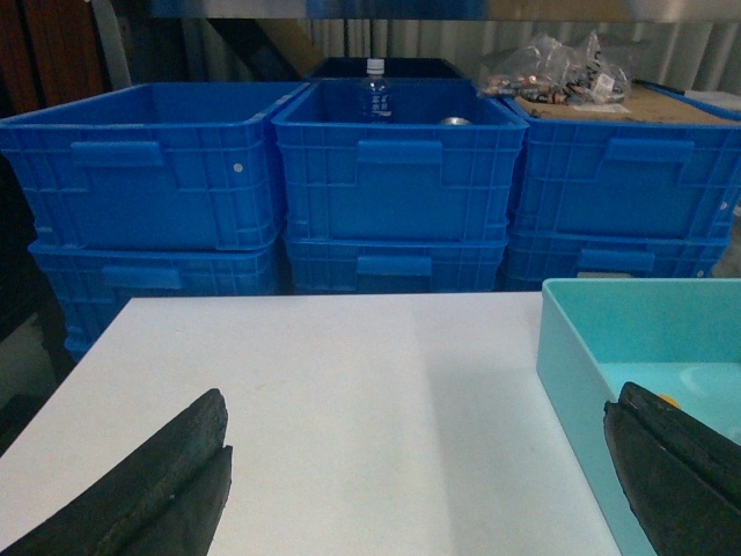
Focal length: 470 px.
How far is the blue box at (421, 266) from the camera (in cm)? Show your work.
True span ≈ 29.1 cm
Edge pixels: (291, 265), (496, 268)
Span in the image = √((496 − 291)² + (268 − 265)²) = 205 px
Depth = focal length × true span ÷ span in the image = 470 × 29.1 ÷ 205 = 66.7 cm
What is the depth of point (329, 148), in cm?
57.8
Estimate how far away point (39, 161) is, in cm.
54.6
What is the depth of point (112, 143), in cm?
52.9
